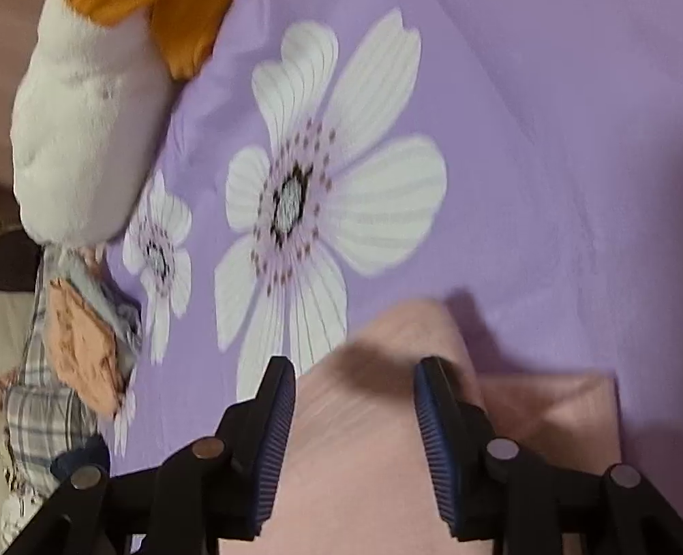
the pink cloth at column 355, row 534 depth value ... 14.7 cm
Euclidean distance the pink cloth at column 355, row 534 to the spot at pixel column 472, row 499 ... 10.2 cm
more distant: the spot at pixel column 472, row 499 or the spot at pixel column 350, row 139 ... The spot at pixel column 350, row 139
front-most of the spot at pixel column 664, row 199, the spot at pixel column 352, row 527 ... The spot at pixel column 664, row 199
